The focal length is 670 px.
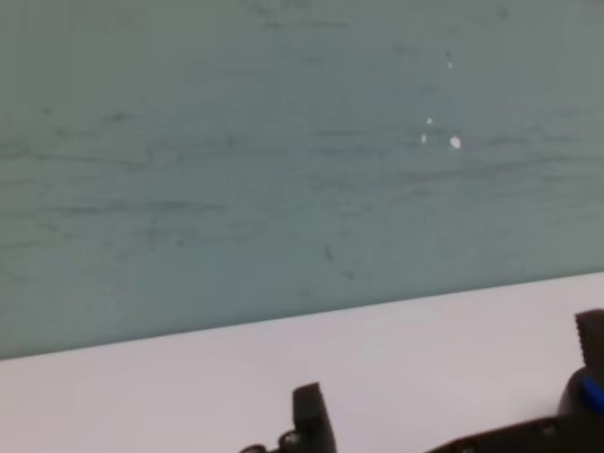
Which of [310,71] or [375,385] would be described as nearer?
[375,385]

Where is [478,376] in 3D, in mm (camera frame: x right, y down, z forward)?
(110, 94, 422)

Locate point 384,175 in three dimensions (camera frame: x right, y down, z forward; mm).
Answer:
(64, -39, 522)

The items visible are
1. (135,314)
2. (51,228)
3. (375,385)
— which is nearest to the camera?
(375,385)

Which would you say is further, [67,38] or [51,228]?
[51,228]

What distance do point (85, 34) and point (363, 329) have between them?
0.278m

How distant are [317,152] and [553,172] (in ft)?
0.659

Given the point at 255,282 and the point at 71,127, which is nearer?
the point at 71,127

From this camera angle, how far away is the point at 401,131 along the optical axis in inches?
20.32

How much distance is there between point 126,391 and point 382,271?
22.1cm

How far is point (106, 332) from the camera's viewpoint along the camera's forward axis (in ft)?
1.644

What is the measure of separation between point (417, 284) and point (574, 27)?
9.08 inches

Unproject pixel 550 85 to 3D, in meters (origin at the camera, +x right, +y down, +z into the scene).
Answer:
(0.194, -0.110, 0.536)

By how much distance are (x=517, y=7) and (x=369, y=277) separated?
9.11 inches

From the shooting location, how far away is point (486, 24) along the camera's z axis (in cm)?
51.1

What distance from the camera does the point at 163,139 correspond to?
1.559 ft

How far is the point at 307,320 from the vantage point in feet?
1.697

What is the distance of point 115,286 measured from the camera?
0.493 m

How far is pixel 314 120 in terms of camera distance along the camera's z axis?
49.8 centimetres

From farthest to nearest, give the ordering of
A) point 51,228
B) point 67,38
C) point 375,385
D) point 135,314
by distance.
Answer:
point 135,314
point 51,228
point 67,38
point 375,385

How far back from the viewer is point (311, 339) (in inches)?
19.11

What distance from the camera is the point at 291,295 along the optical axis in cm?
52.9

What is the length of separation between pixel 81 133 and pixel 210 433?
8.68 inches
